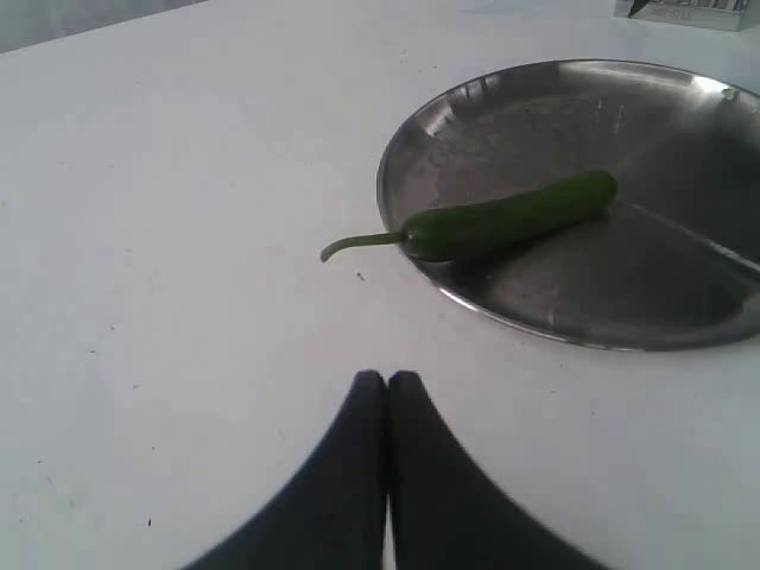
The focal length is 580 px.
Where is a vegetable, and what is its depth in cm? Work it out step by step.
Pixel: (511, 216)
Edge pixels: (465, 204), (477, 257)
Span in the image = √((477 − 465)² + (257 − 204)²) = 54 px
Actual span ≈ 2.8 cm
Depth = focal length × actual span ÷ span in the image = 580 × 2.8 ÷ 54 = 30.1 cm
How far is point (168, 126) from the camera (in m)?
0.466
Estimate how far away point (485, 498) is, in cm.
7.3
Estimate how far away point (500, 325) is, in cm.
27.8
